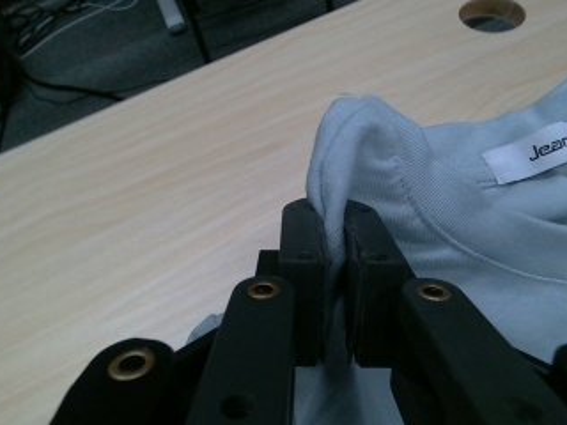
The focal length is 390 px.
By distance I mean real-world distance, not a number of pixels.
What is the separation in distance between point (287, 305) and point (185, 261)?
0.582 ft

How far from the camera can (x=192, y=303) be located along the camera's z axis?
0.218 m

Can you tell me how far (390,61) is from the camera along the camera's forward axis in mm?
300

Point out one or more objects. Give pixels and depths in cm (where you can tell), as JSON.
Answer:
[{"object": "white neck label", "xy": [564, 140]}, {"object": "pinched fabric", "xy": [351, 151], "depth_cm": 10.8}]

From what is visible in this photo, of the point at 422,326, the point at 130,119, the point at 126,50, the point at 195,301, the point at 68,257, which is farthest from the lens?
the point at 126,50

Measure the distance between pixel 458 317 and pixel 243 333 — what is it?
0.036m

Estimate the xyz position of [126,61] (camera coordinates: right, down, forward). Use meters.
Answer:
(-0.638, -0.617, 1.577)

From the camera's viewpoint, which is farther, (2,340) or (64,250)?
(64,250)

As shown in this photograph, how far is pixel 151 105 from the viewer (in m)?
0.320

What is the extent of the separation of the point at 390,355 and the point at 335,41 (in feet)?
0.990

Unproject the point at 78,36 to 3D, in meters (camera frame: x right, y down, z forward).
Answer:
(-0.923, -0.796, 1.750)

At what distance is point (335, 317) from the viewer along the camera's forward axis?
0.093 metres

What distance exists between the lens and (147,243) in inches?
9.68

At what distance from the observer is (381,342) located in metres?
0.079

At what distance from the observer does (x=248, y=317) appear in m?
0.065

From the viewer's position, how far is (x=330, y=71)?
30.4 cm

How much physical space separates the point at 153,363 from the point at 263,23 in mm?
1653

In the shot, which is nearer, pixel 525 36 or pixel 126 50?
pixel 525 36
